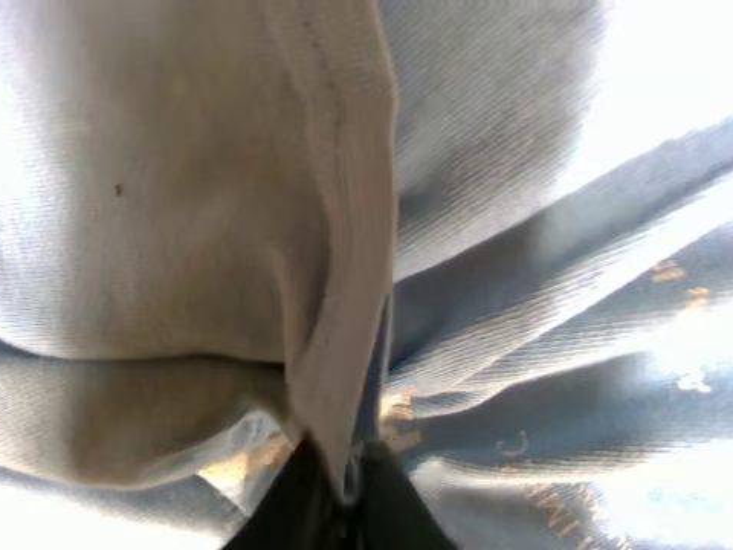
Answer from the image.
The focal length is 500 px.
### Checking: how far is pixel column 180, row 353 from my camera right now? Answer in millimetres.
93mm

### Next, the distance between pixel column 180, row 353 and pixel column 665, row 193. Answer in millimetres.
90mm

### Camera-to-pixel column 665, row 193 range? Answer in millimetres.
84mm

